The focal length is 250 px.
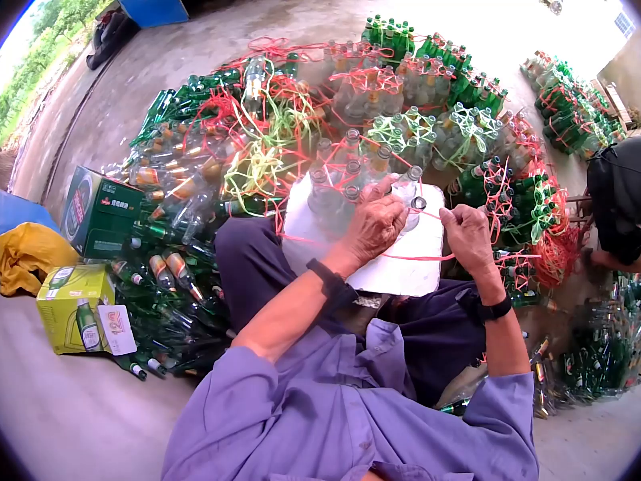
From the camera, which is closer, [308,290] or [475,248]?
[475,248]

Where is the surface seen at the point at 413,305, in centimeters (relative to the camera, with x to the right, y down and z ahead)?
(26.9, 18.8, 66.3)

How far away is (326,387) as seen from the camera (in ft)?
1.146

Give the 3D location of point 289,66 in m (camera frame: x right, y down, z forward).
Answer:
(-0.163, -0.871, 1.007)

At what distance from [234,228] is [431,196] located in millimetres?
526

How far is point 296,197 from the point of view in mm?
696

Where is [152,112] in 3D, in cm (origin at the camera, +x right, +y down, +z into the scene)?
(-98.2, -74.2, 104.4)

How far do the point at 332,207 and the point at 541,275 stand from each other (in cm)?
102.8

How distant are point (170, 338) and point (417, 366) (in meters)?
0.808

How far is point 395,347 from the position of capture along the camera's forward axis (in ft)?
1.483

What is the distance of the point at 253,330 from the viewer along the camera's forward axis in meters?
0.329

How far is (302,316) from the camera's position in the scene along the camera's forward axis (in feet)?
1.185

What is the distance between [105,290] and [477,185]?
1.328 m

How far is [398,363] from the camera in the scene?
0.438m

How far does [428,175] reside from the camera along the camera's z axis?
93.4 cm

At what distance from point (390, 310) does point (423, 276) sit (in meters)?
0.193

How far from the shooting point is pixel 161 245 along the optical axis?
79.9 centimetres

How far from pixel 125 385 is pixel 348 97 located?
1.270 metres

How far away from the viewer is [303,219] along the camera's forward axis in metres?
0.680
